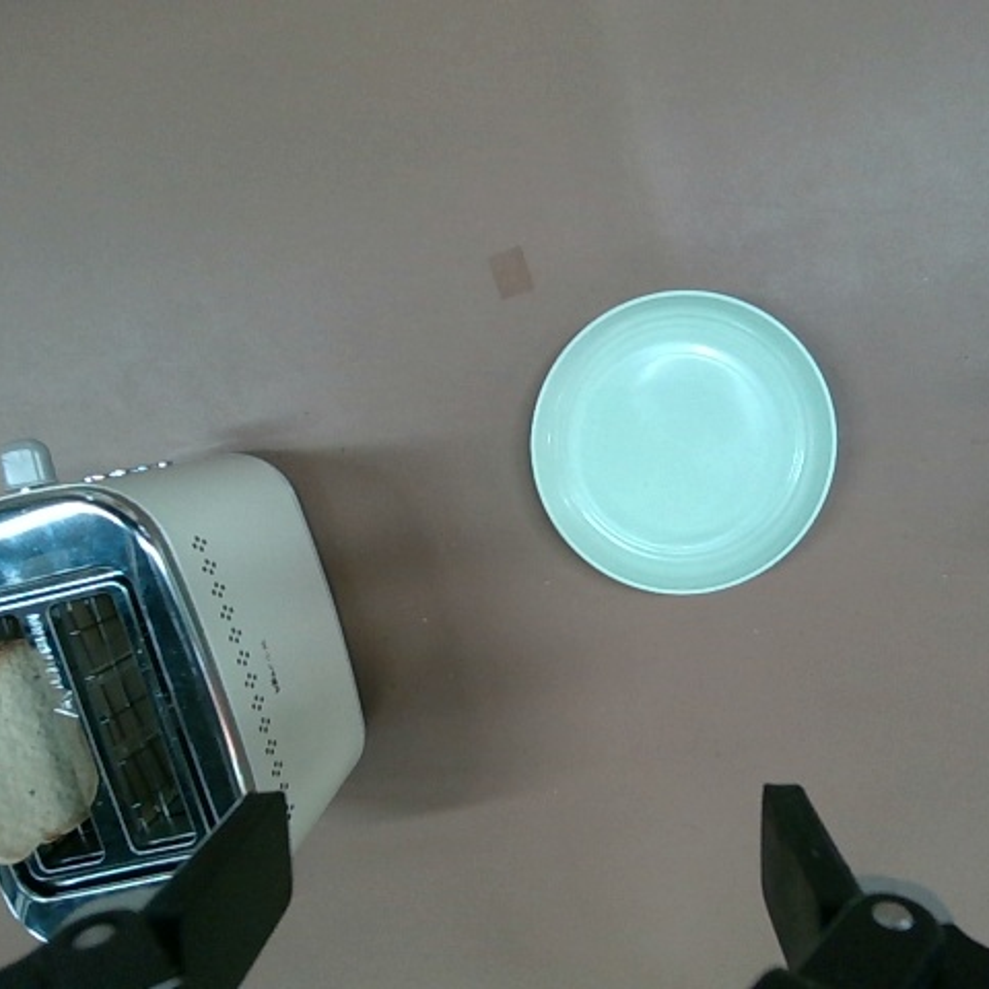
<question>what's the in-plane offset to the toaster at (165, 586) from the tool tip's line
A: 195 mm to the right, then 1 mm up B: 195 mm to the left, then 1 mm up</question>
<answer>B: 195 mm to the left, then 1 mm up</answer>
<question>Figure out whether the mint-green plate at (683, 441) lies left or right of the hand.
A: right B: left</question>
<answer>A: right</answer>
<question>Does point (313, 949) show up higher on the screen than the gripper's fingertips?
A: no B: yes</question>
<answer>A: no</answer>
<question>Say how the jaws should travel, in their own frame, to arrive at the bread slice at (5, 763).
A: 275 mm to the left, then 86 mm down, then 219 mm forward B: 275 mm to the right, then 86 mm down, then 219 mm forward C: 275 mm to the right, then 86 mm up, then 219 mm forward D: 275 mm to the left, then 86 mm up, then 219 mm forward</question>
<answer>A: 275 mm to the left, then 86 mm down, then 219 mm forward</answer>
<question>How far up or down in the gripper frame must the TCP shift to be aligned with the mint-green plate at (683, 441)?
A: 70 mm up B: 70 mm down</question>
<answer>A: 70 mm up</answer>
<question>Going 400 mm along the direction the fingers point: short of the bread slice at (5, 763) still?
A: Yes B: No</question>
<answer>B: No</answer>
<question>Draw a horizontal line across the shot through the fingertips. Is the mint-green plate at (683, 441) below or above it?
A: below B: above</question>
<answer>B: above</answer>
